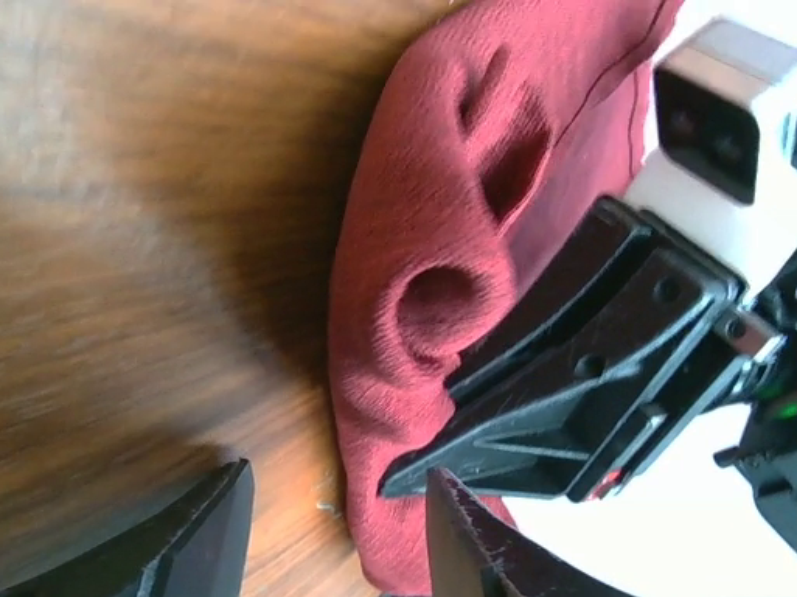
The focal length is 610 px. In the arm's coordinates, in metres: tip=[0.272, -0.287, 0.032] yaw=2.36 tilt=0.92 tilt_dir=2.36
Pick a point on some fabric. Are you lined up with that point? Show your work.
Fabric: at (465, 224)
Spot straight below the gripper: (265, 430)
Offset right in the image: about 0.024 m
Offset up in the image: about 0.066 m
Image right, in the arm's axes = (cos(yaw), sin(yaw)) = (cos(2.36), sin(2.36)) = (-0.710, 0.704)
Image up, in the arm's axes = (-sin(yaw), cos(yaw)) = (-0.704, -0.710)
Move = offset right * image right + offset up * image up = 0.024 * (-0.710, 0.704) + 0.066 * (-0.704, -0.710) = (-0.064, -0.030) m
New position = tip + move = (0.272, -0.287) + (-0.064, -0.030) = (0.208, -0.317) m
Length of the move = sqrt((-0.064)^2 + (-0.030)^2) = 0.071 m
Lined up (within 0.02 m)? 0.071 >= 0.02, so no
